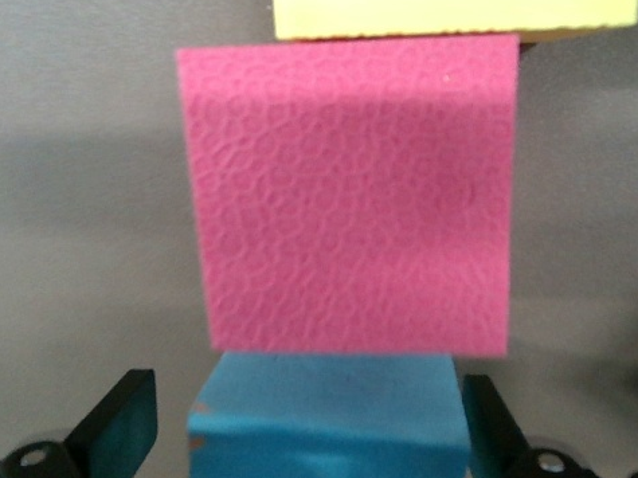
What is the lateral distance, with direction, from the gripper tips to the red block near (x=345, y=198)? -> right 11 mm
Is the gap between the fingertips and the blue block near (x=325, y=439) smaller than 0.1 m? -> yes
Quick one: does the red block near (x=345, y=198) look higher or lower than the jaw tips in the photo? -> higher
